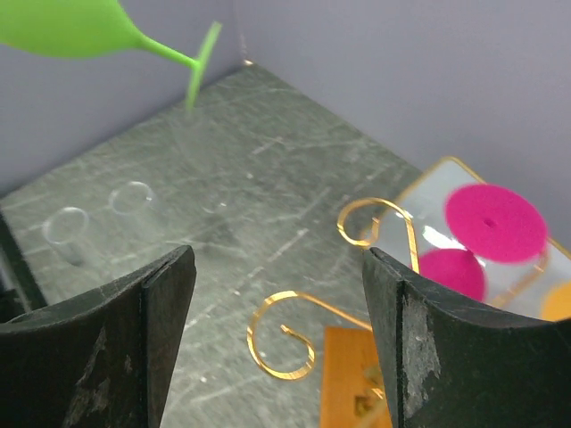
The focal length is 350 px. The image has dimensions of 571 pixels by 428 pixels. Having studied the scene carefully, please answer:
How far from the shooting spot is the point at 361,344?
0.525 m

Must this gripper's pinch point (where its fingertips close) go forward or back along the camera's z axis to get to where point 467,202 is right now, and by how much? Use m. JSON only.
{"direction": "forward", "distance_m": 0.130}

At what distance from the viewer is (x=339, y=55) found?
0.725 m

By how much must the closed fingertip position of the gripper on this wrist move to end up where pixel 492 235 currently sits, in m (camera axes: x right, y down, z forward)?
(0.154, 0.002, 0.112)

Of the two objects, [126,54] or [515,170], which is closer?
[515,170]

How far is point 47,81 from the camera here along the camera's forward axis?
2.294 ft

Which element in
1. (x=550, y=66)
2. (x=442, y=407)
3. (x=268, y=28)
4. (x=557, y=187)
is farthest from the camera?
(x=268, y=28)

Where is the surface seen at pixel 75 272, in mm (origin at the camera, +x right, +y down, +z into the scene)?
(-394, 111, 631)

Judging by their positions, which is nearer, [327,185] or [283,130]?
[327,185]

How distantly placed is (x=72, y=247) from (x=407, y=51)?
60.5 cm

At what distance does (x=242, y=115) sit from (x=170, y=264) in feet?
2.582

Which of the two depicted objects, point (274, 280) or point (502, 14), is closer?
point (502, 14)

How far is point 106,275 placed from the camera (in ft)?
2.051

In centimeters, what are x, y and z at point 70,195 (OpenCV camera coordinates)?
(-47.0, -3.3, 73.4)

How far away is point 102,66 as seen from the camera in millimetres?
751

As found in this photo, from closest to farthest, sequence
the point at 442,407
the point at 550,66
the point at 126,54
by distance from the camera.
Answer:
the point at 442,407 < the point at 550,66 < the point at 126,54

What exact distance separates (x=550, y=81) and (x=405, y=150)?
300 millimetres

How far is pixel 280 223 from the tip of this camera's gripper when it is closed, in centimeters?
52.6

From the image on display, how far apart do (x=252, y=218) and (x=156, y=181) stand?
0.233 m

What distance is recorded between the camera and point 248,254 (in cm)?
64.0

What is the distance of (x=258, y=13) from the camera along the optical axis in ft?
2.778

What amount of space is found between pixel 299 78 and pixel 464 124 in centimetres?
43.4

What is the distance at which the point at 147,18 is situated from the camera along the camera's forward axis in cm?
75.7

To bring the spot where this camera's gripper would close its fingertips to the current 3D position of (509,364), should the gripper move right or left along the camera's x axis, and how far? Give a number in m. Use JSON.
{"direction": "right", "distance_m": 0.038}

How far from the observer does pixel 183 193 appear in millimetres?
726

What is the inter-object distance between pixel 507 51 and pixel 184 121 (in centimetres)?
67.0

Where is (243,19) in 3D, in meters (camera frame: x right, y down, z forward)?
(-0.127, -0.498, 0.902)
